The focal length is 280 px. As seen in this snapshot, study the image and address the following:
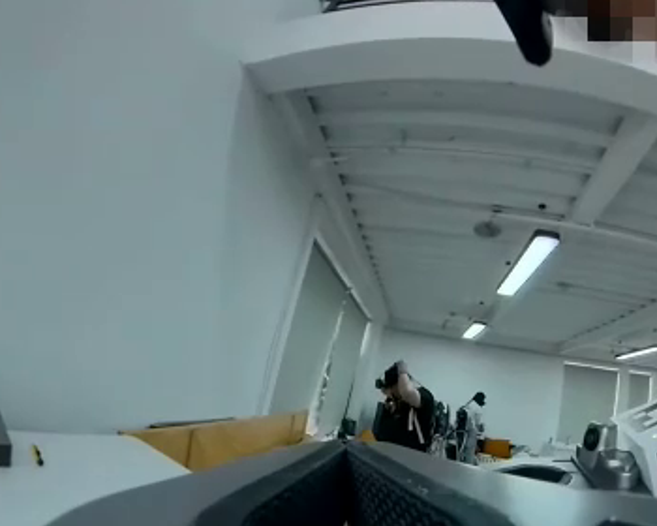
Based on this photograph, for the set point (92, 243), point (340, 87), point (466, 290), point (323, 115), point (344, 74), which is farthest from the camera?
point (466, 290)

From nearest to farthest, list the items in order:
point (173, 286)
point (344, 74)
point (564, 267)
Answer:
point (173, 286)
point (344, 74)
point (564, 267)

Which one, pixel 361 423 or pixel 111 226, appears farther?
pixel 361 423

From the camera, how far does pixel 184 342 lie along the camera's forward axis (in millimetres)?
1097

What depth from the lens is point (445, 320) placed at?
15.030 ft

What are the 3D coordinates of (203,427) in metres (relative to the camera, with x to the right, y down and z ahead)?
(-0.585, 0.738, 1.104)

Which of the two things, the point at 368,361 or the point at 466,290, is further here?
the point at 368,361

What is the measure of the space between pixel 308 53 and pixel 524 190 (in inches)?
65.91

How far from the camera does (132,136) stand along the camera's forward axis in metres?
0.817

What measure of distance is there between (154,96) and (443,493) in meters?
1.230

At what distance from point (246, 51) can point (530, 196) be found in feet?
6.678

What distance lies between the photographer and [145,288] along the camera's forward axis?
36.03 inches

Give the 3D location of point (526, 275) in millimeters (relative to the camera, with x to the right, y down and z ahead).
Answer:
(1720, 61, 2164)

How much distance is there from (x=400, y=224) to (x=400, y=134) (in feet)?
3.451

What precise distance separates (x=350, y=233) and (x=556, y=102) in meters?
1.938

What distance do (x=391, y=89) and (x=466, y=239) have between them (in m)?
1.614

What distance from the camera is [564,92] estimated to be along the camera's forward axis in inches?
44.81

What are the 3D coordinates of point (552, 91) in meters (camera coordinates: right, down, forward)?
(1.151, -0.950, 1.162)

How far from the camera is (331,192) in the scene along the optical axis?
2230mm

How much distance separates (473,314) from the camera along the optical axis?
421.7 centimetres

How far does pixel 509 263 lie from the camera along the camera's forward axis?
2.664 metres

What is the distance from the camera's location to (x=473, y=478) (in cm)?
6.7

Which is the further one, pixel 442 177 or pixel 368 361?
pixel 368 361
